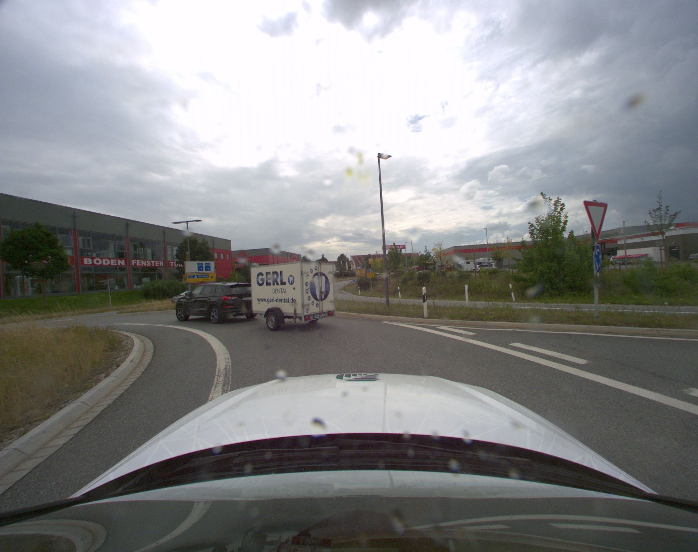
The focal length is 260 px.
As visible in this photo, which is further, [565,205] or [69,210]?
[69,210]

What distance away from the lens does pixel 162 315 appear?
1567cm

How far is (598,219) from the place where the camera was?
6871 mm

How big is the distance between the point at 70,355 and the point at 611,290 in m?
23.3

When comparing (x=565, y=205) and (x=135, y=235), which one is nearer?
(x=565, y=205)

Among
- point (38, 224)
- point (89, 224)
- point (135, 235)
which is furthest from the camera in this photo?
point (135, 235)

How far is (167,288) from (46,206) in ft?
49.5

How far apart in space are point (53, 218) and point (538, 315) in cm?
4792

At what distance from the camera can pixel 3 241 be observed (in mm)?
26885

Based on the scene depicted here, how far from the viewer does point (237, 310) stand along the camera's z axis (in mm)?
9826

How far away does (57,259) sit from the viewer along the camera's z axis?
25.0 m

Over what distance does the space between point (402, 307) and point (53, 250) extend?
3363cm

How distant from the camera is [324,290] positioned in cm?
798

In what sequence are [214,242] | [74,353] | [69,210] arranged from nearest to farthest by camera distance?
[74,353] → [69,210] → [214,242]

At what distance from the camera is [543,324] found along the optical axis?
6648mm

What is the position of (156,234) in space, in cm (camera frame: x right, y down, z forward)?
(-3404, -679, 4510)

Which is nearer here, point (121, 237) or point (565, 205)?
point (565, 205)

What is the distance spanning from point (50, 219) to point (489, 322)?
46495 mm

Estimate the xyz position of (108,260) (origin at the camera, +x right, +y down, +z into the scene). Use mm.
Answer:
(-34767, -1930, 36959)

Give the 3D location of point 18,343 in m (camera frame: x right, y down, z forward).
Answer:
(-7.69, 1.57, 5.98)

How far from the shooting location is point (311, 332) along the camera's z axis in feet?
24.9

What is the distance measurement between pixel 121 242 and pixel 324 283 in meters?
46.0

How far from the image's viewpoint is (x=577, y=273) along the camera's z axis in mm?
15857
